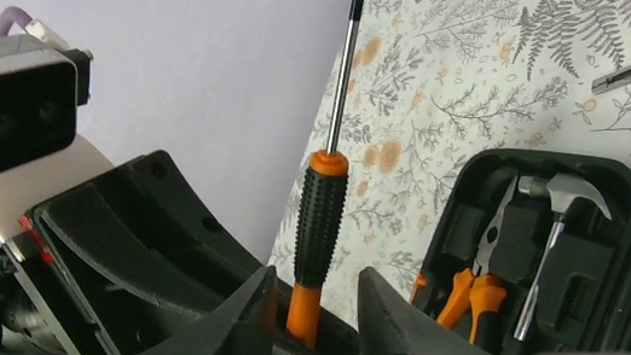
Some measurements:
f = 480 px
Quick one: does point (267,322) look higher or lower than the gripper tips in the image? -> Lower.
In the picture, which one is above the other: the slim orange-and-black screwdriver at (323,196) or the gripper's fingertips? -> The slim orange-and-black screwdriver at (323,196).
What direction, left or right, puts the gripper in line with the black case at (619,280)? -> Right.
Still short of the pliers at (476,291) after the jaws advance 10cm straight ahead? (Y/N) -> N.
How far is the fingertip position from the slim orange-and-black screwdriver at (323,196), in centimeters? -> 2.8cm.
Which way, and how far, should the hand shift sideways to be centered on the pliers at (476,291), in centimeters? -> Right by 10.8cm.
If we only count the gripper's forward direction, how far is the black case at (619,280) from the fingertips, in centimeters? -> 4.6cm.
